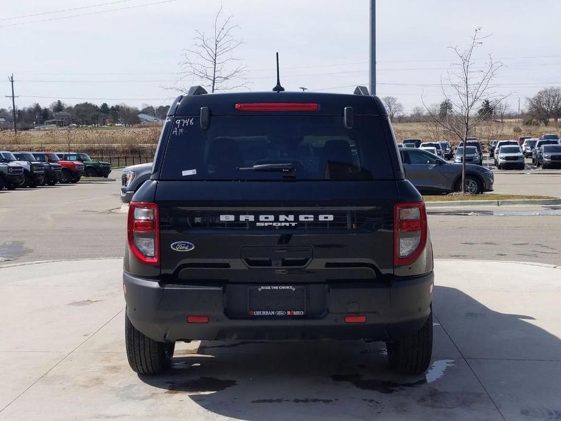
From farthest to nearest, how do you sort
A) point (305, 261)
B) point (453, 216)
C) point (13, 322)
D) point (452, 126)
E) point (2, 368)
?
point (452, 126)
point (453, 216)
point (13, 322)
point (2, 368)
point (305, 261)

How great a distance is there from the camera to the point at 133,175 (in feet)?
58.9

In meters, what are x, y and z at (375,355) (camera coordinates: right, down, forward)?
(0.80, 1.22, 5.96)

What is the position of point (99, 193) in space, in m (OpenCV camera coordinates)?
(-7.38, -0.68, 28.84)

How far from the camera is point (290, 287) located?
176 inches

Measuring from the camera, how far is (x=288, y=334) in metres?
4.53

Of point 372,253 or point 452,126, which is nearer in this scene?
point 372,253

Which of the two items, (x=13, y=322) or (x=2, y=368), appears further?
(x=13, y=322)

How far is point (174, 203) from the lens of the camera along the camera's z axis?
4473 mm

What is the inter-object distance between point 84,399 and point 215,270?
1365mm

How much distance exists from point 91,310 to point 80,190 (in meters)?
25.8

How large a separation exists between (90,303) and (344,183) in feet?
14.2

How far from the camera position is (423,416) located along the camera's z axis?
4.52 m

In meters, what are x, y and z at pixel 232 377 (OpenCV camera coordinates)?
(-0.36, 1.26, 5.33)

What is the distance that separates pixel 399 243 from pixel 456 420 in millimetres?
1169

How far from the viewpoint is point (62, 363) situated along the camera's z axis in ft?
18.6

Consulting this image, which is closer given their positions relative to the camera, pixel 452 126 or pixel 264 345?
pixel 264 345

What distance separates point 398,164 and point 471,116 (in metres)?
24.0

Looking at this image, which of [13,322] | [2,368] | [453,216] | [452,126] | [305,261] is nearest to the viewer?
[305,261]

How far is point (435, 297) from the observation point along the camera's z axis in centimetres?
799

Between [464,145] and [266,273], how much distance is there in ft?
54.6

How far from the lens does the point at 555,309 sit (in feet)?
24.1

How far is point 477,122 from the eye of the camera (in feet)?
81.9
